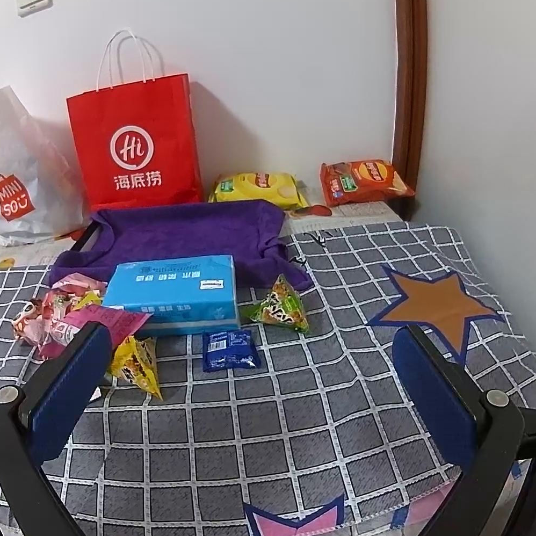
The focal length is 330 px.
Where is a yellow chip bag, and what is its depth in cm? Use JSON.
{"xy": [277, 188], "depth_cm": 65.5}
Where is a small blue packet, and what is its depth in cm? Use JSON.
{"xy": [226, 350], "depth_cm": 33.3}
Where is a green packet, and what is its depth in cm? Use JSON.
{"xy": [283, 309], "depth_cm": 35.8}
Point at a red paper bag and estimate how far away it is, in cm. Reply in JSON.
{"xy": [134, 135], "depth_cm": 55.6}
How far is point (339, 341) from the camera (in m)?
0.34
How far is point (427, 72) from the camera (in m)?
0.58
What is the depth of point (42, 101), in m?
0.58
